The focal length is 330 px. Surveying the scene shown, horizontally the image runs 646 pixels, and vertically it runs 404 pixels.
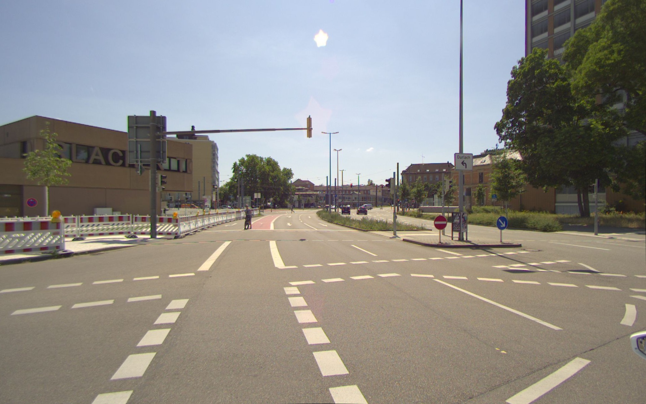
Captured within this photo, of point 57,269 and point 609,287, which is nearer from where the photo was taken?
point 609,287

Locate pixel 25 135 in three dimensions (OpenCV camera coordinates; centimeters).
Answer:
(-2129, -467, 2354)

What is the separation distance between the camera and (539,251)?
1167 centimetres

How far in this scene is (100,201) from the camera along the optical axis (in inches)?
1047

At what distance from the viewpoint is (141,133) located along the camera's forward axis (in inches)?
667

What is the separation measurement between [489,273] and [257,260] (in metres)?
5.69

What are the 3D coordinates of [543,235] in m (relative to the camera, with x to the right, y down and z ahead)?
(12.24, 1.69, 18.57)

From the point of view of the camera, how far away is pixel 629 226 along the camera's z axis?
23.6 meters

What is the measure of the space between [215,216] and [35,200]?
12.3m

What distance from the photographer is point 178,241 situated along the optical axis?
13.4 meters

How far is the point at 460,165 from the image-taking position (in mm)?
15067

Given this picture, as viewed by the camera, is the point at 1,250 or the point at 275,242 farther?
the point at 275,242

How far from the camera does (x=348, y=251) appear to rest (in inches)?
417

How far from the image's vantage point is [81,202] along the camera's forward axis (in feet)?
83.5

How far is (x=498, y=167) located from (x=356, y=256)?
25.2 metres

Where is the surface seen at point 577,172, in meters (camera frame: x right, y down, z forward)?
(21.14, -2.60, 27.80)

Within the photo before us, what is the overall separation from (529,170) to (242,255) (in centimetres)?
3508

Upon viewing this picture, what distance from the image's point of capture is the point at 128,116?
664 inches

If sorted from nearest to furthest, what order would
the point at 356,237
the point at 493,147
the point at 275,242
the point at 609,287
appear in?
the point at 609,287 < the point at 275,242 < the point at 356,237 < the point at 493,147

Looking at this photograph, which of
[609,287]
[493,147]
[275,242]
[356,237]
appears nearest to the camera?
[609,287]

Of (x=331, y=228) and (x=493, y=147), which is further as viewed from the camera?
(x=493, y=147)

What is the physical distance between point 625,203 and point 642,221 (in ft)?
54.6

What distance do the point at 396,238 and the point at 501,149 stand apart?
2005 cm
